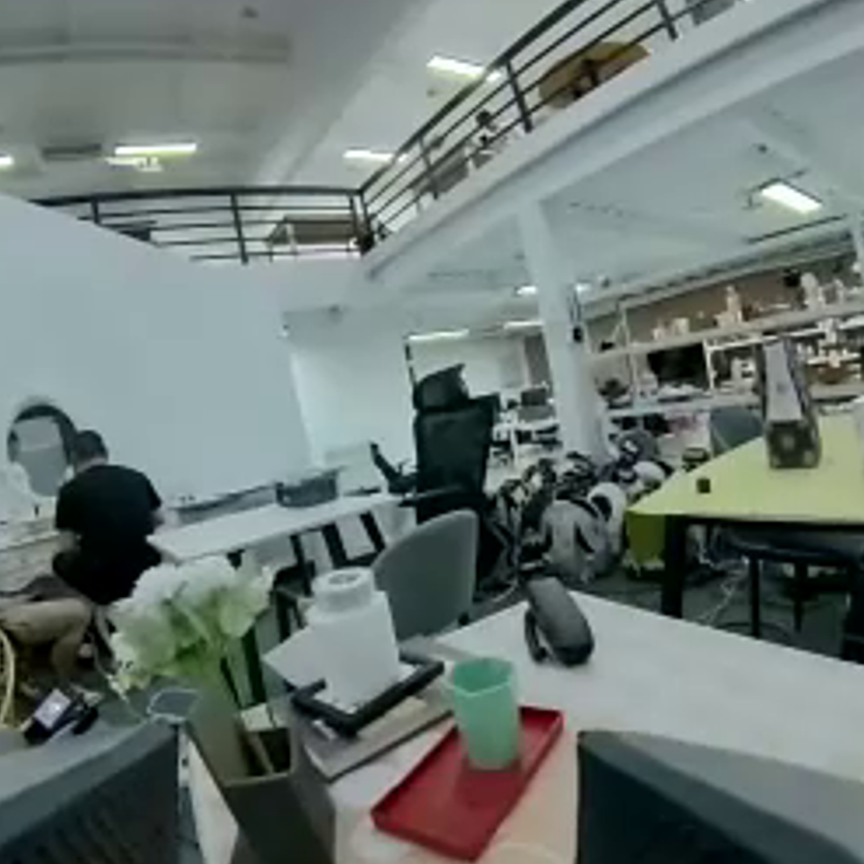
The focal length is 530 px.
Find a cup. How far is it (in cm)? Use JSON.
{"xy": [487, 708], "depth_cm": 42.9}
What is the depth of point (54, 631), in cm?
207.4
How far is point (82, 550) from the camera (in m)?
2.19
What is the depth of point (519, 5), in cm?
319.9
